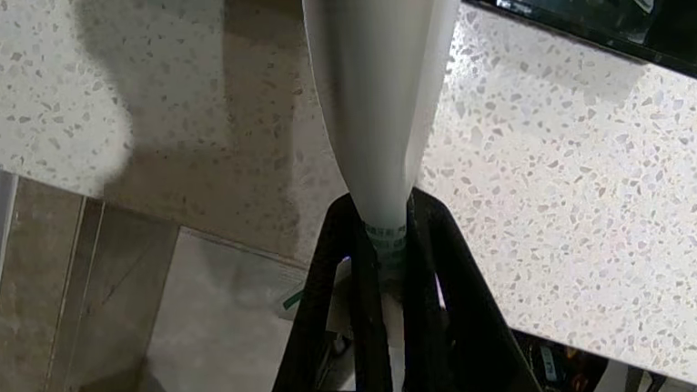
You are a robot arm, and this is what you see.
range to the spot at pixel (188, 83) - 0.255m.
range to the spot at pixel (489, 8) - 0.228m.
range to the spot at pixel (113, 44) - 0.250m.
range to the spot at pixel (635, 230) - 0.278m.
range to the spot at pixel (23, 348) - 0.578m.
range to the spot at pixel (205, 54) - 0.252m.
